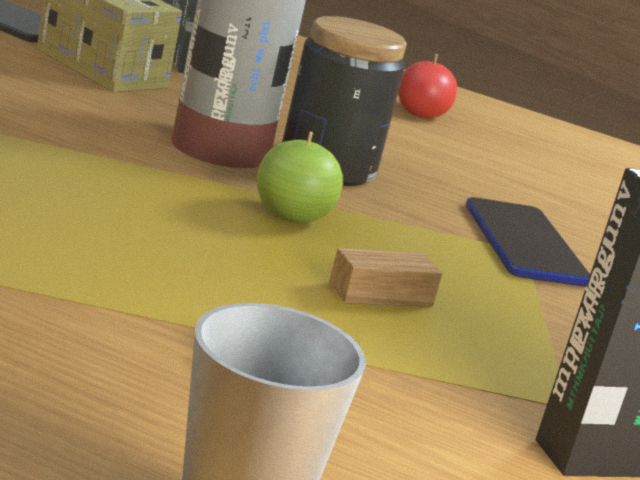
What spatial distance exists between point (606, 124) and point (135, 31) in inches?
128.21

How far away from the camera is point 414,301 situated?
37.91 inches

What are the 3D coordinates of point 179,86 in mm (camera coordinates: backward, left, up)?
(-1320, 138, 150)

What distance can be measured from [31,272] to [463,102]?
0.73 metres

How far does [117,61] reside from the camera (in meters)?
1.25

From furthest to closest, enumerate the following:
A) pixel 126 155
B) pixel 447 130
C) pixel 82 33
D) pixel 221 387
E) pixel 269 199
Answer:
pixel 447 130 > pixel 82 33 > pixel 126 155 > pixel 269 199 > pixel 221 387

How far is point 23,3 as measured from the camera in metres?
1.47

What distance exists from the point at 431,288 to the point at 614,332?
22.5 cm

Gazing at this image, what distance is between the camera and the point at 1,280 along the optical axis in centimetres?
85.9

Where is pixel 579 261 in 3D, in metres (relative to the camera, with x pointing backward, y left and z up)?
(-1.099, -0.211, -0.018)

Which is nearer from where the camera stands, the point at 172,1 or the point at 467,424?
the point at 467,424

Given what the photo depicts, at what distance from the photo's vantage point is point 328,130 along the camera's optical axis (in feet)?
3.73

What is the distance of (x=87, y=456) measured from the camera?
70.1 cm

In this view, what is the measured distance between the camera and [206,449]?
2.018ft

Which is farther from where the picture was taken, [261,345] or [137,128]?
[137,128]

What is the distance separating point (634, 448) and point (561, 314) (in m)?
0.23

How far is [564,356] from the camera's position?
2.626ft
